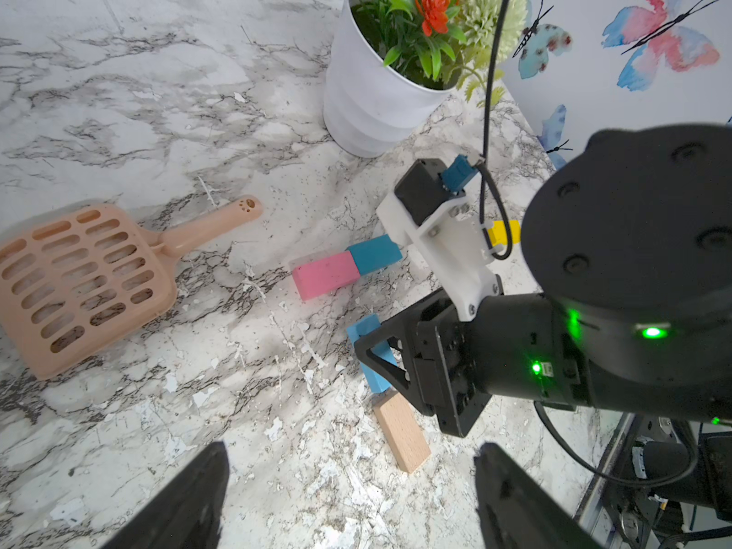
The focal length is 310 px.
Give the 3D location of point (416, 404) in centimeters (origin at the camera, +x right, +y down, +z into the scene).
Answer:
(3.0, 7.5, 19.1)

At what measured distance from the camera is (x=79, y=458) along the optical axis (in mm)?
185

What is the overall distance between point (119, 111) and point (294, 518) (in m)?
0.351

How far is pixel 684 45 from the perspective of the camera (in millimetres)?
495

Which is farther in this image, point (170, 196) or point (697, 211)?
point (170, 196)

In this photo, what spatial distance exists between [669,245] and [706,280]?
1.0 cm

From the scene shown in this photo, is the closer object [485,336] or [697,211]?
[697,211]

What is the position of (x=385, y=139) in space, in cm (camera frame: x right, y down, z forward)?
(2.1, -13.8, 34.2)

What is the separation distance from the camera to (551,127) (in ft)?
2.131

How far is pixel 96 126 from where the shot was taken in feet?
0.817

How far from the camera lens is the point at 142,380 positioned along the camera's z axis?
0.213 m

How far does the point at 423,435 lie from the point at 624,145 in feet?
0.854

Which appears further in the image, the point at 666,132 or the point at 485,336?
the point at 485,336

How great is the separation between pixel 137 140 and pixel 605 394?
36.6 centimetres

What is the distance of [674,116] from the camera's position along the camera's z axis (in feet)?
1.728

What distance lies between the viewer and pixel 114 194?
0.240 metres

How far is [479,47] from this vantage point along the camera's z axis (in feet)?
0.919

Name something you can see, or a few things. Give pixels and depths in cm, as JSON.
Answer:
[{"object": "tan scoop", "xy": [83, 279], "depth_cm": 19.6}]
